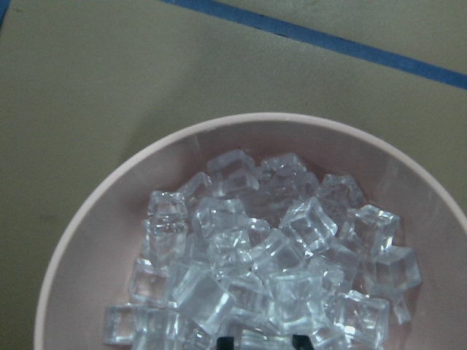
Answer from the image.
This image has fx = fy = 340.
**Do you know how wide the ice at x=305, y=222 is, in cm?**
around 2.9 cm

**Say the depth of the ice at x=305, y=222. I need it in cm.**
around 18.4 cm

